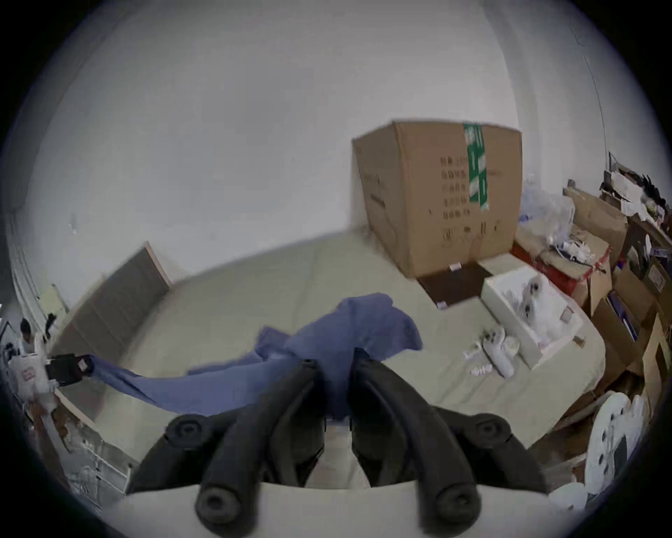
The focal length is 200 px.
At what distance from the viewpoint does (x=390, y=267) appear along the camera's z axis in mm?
750

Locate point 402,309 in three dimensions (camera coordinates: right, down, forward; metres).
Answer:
(0.196, 0.117, 0.557)

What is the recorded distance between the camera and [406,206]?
53.2 centimetres

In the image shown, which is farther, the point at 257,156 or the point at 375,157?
the point at 257,156

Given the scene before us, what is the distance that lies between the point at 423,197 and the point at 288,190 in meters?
0.767

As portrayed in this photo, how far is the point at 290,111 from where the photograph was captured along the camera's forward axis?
80.6cm

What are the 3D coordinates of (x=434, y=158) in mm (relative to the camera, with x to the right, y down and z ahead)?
(274, -308, 455)

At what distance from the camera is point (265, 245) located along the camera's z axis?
1.175 metres

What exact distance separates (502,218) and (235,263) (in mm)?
1407

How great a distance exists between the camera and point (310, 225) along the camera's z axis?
1.154m

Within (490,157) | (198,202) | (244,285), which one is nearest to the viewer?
(490,157)

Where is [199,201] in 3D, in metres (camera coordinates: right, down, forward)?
(-0.823, -0.409, 0.972)

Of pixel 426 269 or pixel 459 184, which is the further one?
pixel 426 269

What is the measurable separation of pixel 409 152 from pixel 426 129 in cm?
8.7

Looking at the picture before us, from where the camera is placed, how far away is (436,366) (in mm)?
381

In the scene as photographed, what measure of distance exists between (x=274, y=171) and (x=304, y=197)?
226 mm

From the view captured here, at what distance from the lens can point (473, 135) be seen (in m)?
0.414

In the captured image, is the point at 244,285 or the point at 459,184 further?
the point at 244,285

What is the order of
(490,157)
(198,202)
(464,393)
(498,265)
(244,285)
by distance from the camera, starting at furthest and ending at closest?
(198,202), (244,285), (498,265), (490,157), (464,393)

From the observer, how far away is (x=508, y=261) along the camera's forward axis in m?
0.600

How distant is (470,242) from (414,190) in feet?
0.993

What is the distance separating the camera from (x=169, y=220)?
0.985m

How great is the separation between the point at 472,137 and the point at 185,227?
1517mm
